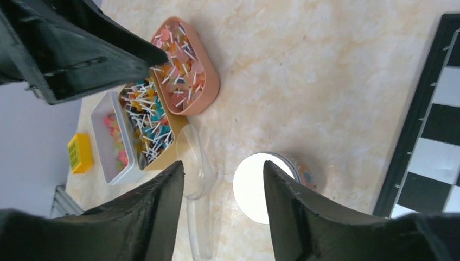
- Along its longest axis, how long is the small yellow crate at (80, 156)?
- 11.2 cm
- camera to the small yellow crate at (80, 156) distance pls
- 63.5 cm
